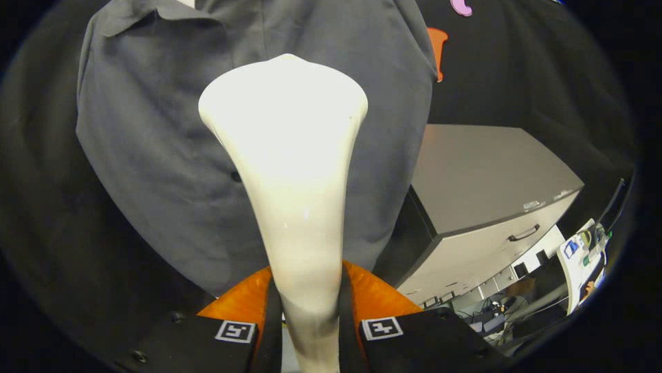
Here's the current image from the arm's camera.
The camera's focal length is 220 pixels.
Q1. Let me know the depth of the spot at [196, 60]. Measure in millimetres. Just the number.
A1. 142

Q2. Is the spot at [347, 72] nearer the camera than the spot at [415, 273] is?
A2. yep

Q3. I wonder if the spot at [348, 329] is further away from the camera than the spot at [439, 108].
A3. nope

